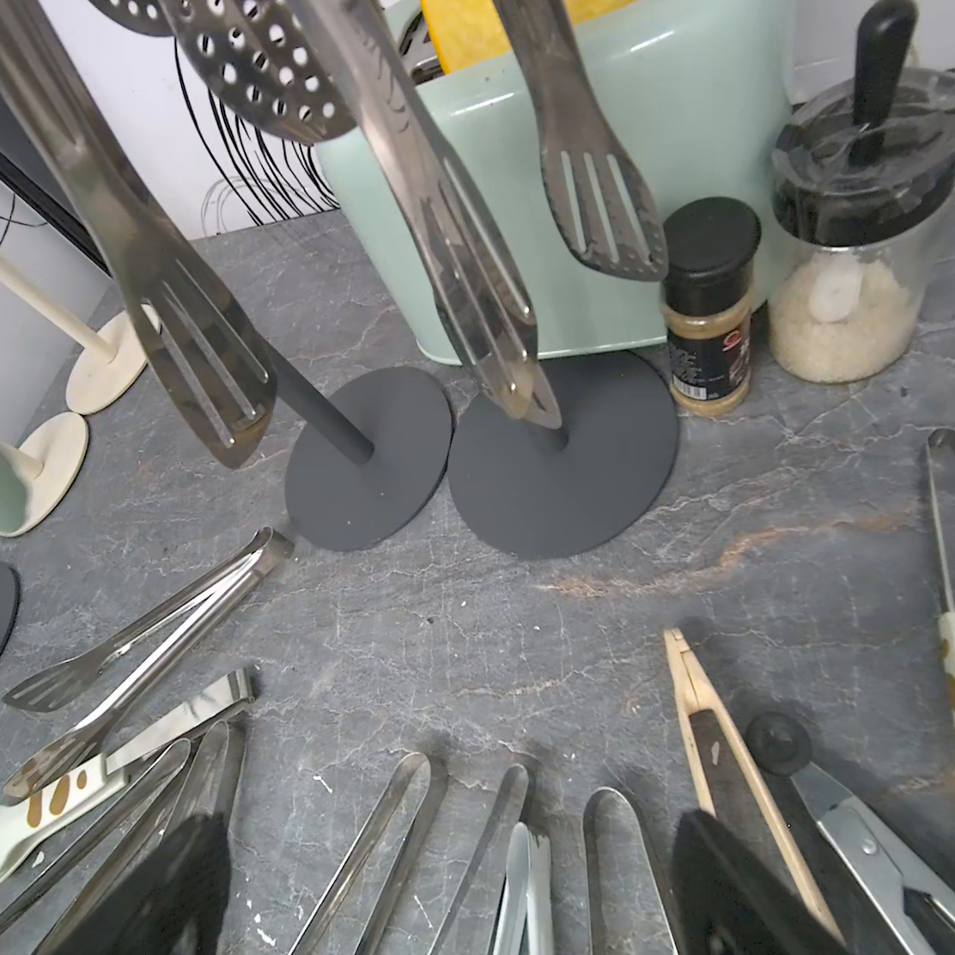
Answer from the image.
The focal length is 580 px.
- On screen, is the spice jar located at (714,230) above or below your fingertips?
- Above.
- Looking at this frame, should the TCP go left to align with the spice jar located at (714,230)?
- No.
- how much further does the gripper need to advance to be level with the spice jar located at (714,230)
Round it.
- 20 cm.
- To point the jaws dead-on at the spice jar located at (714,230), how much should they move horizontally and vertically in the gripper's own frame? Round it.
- Right by 11 cm, up by 8 cm.
